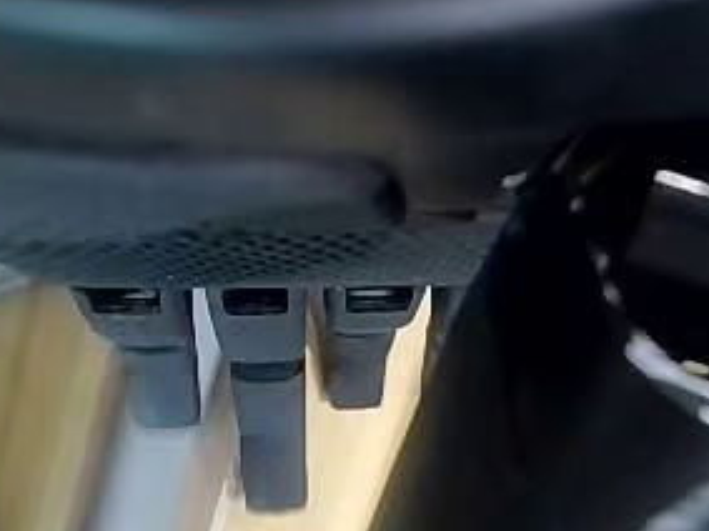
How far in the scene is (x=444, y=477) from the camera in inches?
2.34

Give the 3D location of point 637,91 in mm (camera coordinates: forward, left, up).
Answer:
(57, -20, 12)

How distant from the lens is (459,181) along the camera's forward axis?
67 mm

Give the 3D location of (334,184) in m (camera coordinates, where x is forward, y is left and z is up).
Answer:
(0.067, 0.002, 0.007)

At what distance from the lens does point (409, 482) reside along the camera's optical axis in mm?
64

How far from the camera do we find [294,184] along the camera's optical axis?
66 mm

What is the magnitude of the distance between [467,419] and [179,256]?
0.132 ft

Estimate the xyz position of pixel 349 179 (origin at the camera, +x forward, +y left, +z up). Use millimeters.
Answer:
(66, 1, 7)

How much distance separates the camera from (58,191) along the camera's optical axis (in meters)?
0.066

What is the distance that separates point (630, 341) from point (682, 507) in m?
0.011

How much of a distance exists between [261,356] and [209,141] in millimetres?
85

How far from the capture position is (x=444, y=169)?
0.215ft

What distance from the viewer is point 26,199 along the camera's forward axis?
6.8cm

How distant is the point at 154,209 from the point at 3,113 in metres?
0.015

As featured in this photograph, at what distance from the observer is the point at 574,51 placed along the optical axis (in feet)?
0.177

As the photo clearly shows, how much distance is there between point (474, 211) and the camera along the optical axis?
0.072 meters
